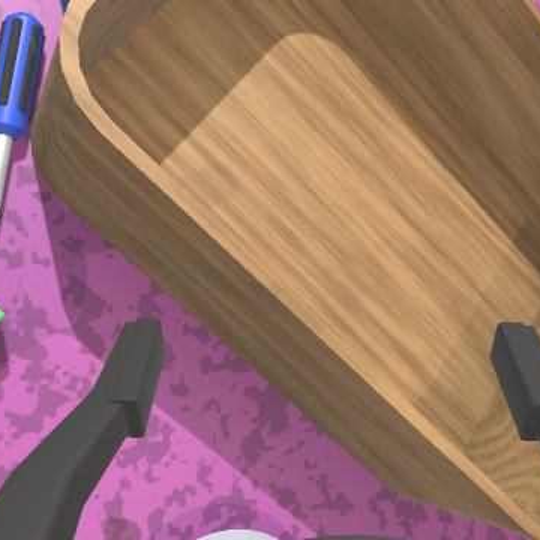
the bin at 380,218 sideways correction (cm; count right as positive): 3.6
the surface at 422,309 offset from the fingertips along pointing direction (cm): 13.4
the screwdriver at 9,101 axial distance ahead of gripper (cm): 10.0
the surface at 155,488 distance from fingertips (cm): 13.3
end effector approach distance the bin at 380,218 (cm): 15.7
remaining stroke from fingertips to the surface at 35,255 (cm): 7.7
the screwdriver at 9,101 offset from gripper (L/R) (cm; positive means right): -12.0
